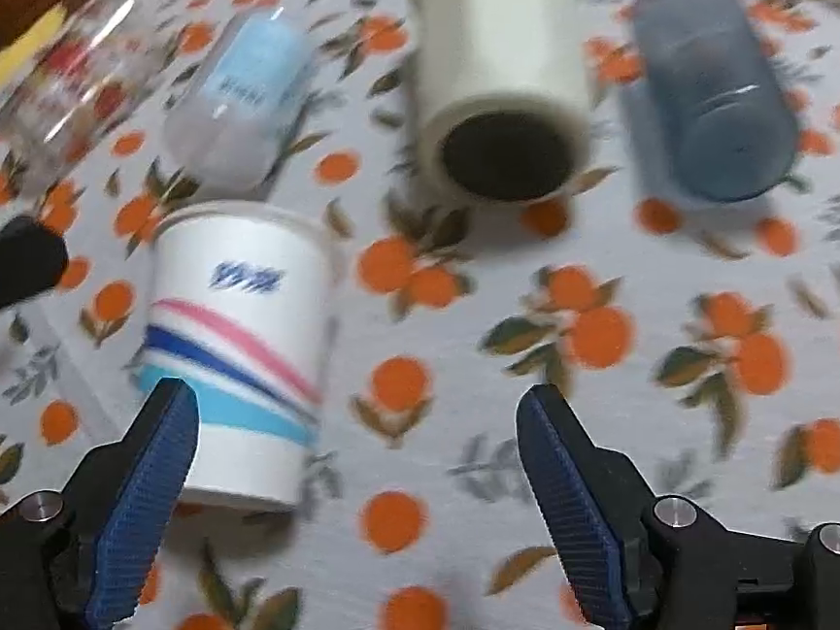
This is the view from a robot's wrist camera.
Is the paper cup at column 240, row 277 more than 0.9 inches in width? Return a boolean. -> true
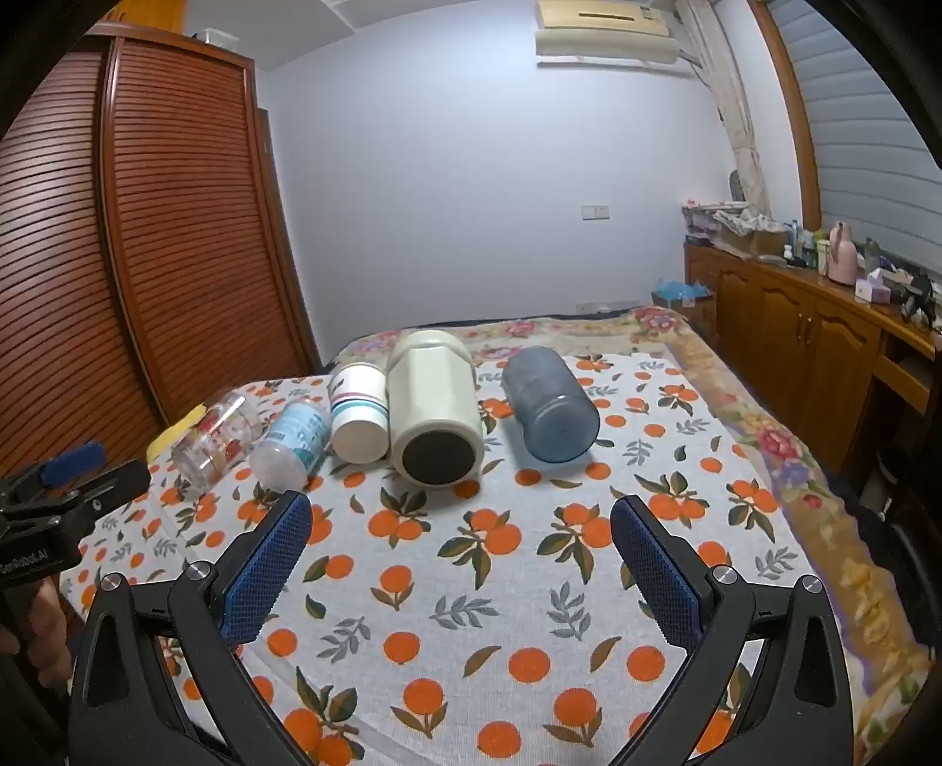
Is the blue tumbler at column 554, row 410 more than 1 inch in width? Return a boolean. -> true
